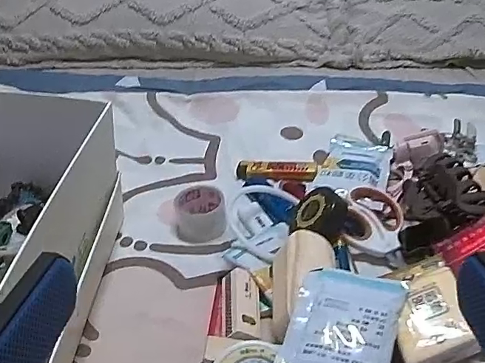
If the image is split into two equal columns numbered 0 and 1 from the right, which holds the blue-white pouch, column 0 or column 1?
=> Column 0
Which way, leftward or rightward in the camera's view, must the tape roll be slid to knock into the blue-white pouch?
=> Rightward
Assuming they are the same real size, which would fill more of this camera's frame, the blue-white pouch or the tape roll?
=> The blue-white pouch
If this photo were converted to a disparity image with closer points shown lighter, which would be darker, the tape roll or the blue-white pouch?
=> The tape roll
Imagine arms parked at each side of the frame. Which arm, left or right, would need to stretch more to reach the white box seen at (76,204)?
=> Right
